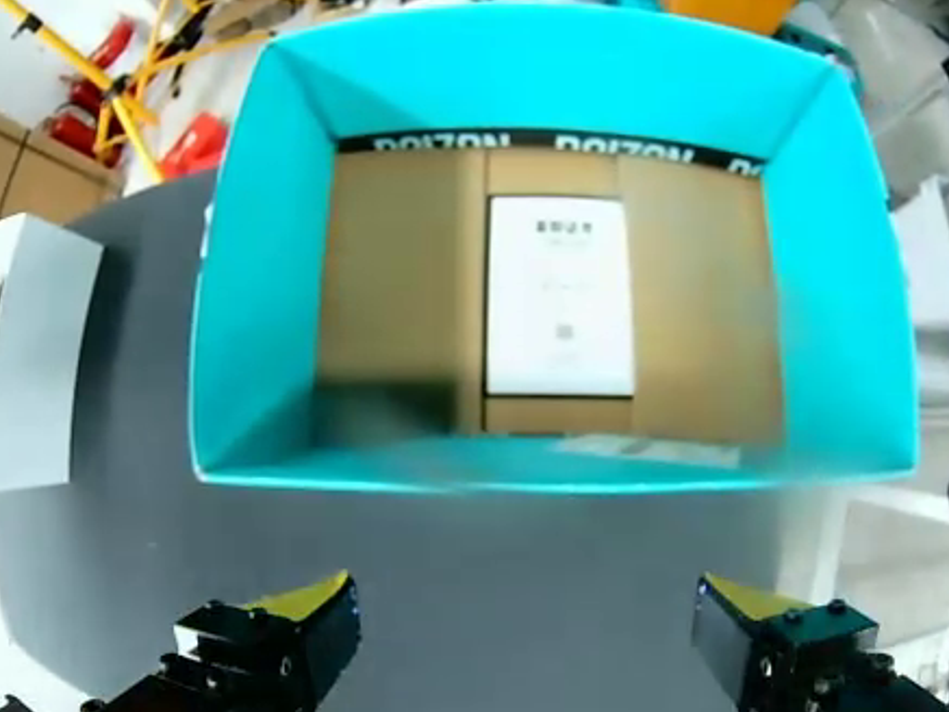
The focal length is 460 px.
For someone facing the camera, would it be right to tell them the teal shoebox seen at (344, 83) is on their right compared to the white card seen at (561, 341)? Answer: yes
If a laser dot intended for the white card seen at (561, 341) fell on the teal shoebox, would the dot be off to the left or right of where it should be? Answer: left
